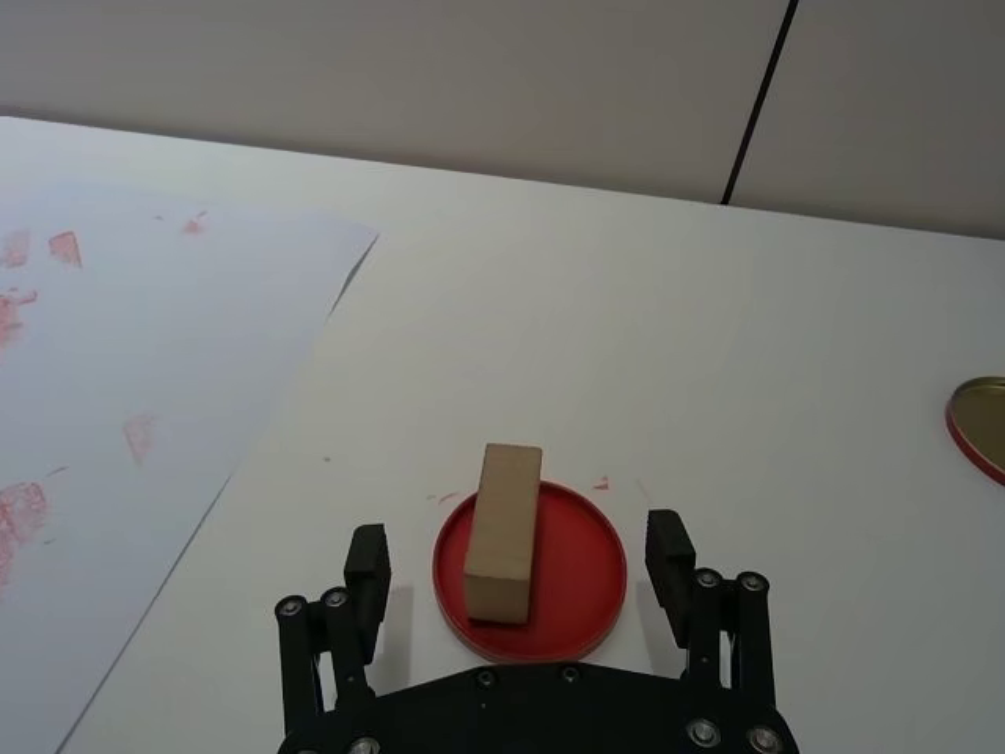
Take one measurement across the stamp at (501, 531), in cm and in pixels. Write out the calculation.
Real size ≈ 5.6 cm
Opposite edges: (493, 623), (510, 445)
Apparent size = √((510 - 493)² + (623 - 445)²) = 179 px
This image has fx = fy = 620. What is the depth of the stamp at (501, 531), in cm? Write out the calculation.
Distance from the camera = focal length · real size / apparent size = 620 · 5.6 / 179 = 19.4 cm
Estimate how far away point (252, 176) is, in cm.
36.5
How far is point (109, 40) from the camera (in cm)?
35.9
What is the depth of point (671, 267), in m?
0.329
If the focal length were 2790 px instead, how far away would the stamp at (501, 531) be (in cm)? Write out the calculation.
Distance from the camera = focal length · real size / apparent size = 2790 · 5.6 / 179 = 87.3 cm
